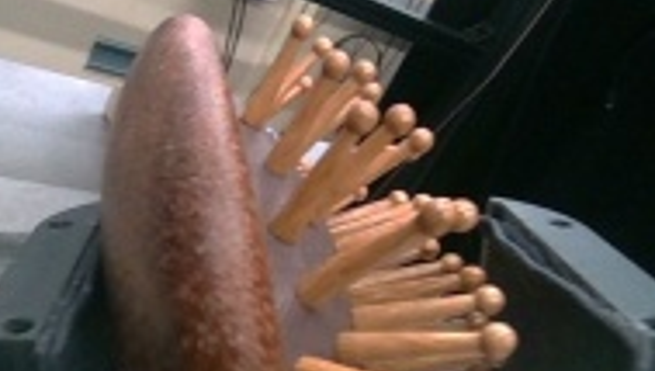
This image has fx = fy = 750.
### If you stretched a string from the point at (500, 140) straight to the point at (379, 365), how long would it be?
They're about 139.9cm apart.

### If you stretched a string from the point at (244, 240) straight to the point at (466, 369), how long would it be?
They're about 3.5cm apart.

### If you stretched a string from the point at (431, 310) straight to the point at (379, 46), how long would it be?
They're about 157.9cm apart.

